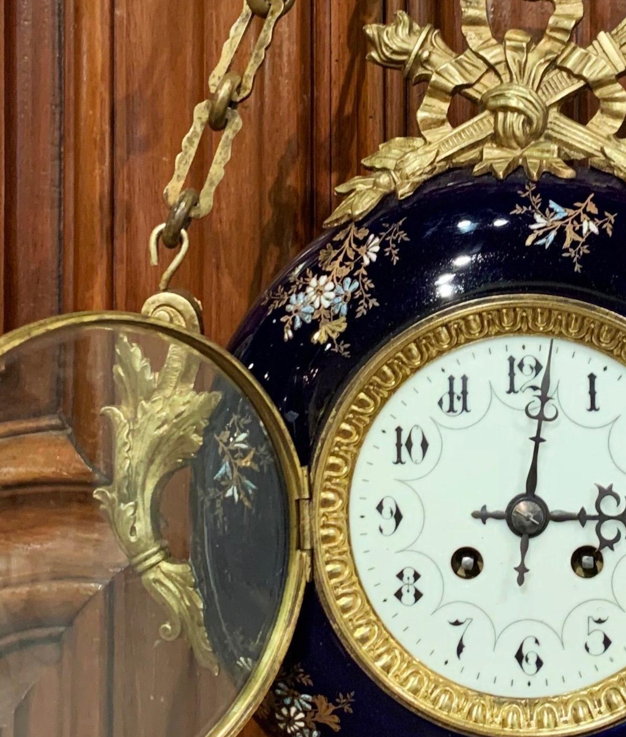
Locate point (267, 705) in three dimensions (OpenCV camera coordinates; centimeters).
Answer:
(-2, 12, 57)

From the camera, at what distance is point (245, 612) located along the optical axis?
541mm

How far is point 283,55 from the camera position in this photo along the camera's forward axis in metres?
0.64

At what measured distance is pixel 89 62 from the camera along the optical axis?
665 millimetres

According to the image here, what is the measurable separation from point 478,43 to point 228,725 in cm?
27

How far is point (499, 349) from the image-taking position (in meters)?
0.53

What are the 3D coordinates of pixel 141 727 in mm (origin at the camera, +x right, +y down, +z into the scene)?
(-58, 123, 538)

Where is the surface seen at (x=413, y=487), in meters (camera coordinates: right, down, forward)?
(0.04, 0.04, 0.54)

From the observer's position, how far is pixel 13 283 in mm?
686

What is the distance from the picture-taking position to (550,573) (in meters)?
0.53

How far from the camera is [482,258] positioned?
53cm

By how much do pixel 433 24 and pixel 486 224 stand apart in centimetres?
15

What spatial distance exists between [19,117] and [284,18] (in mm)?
132

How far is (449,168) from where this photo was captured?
56 cm

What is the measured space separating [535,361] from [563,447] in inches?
1.3

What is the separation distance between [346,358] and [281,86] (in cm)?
16

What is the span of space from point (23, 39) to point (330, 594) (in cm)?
30

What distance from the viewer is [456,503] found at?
1.77 ft
